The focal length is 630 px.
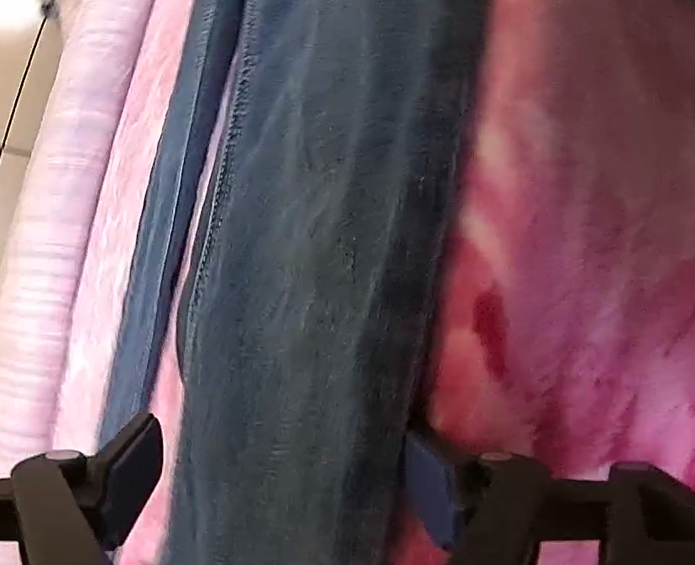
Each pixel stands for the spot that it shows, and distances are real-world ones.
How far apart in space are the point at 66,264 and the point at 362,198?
2.638 ft

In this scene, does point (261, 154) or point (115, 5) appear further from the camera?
point (115, 5)

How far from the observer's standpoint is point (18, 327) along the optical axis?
847 mm

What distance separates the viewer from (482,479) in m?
0.102

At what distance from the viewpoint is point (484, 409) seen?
0.483ft

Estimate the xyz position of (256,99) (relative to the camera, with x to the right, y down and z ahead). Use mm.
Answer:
(-45, -93, 309)

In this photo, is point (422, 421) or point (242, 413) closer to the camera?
point (422, 421)

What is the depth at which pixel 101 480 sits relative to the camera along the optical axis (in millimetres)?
96

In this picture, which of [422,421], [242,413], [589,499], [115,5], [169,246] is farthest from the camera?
[115,5]

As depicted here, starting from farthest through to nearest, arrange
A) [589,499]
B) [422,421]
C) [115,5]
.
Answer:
[115,5] → [422,421] → [589,499]

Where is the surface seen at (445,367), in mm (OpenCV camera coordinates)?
(24, 21, 155)

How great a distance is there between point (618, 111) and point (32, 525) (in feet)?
0.612

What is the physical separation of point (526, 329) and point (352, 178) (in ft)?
0.259

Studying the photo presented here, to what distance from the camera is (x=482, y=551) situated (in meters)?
0.076

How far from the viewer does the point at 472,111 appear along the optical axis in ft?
0.553

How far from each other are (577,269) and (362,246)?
62 millimetres

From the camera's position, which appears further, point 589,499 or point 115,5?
point 115,5

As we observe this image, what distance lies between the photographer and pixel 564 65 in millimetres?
169

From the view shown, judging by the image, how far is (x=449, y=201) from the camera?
165mm

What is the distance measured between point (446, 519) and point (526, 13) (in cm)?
14.1

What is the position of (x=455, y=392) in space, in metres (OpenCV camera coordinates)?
(0.026, 0.027, 0.151)

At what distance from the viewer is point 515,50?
0.547 feet

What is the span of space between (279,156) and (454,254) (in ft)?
0.420
